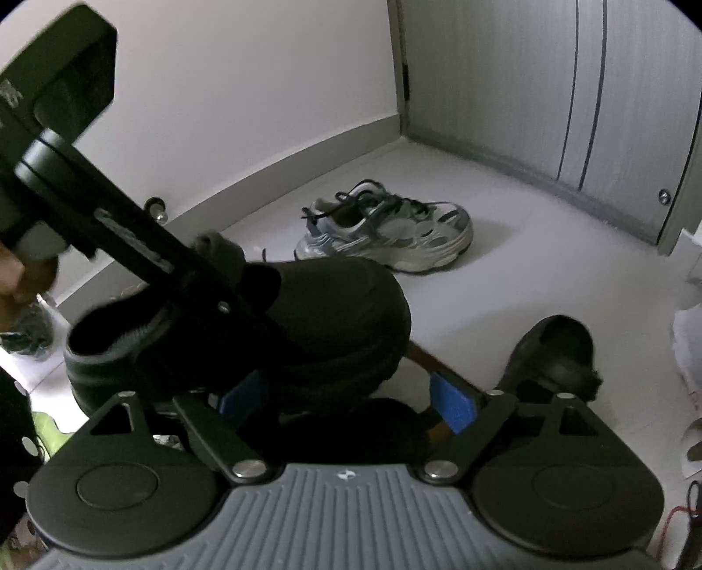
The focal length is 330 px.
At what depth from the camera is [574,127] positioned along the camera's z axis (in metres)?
0.467

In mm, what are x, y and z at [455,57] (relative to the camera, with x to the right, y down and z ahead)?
(231, -532, 552)

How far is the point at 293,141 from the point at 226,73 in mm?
214

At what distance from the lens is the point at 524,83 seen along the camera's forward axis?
487 millimetres

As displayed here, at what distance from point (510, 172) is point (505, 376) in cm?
53.3

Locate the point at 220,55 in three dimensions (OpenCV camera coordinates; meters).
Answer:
(-0.227, -0.421, 0.419)

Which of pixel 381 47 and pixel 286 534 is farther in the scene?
pixel 381 47

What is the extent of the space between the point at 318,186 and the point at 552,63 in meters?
0.564

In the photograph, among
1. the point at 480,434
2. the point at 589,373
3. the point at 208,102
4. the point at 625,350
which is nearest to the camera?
the point at 480,434

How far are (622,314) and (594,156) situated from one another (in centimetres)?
32.9

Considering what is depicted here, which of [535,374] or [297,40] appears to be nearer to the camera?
[535,374]

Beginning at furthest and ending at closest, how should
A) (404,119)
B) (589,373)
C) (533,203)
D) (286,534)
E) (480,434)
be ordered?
(404,119)
(533,203)
(589,373)
(480,434)
(286,534)

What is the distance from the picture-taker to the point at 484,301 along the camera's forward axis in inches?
16.61

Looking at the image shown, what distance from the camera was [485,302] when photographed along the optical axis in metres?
0.422

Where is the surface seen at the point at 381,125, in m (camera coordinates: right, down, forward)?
(0.079, -0.444, 0.755)

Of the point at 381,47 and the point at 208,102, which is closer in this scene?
the point at 208,102

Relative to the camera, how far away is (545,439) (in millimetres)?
60

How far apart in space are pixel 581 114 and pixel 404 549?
0.709 meters

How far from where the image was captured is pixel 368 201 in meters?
0.396

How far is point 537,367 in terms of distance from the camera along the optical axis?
263mm

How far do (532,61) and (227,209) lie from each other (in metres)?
0.677

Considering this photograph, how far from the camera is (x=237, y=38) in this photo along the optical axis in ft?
1.371

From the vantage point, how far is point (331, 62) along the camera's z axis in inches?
22.49
